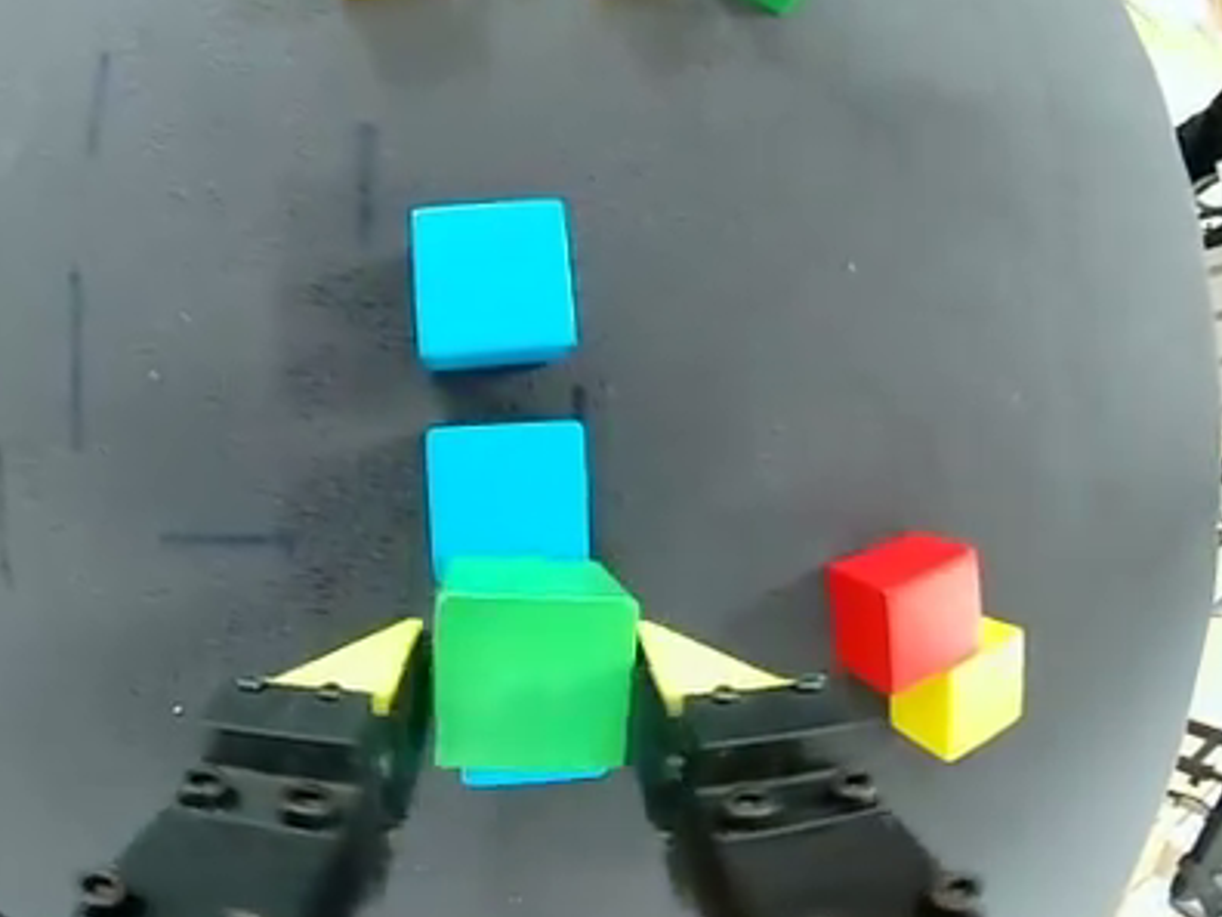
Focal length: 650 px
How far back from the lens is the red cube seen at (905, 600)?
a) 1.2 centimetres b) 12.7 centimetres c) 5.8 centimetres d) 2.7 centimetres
b) 12.7 centimetres
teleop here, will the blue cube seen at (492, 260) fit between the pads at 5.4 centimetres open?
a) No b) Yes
b) Yes
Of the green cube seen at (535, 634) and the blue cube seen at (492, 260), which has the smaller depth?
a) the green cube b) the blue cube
a) the green cube
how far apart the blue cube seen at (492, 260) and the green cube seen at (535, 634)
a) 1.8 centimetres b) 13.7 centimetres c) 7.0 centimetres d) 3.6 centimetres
c) 7.0 centimetres
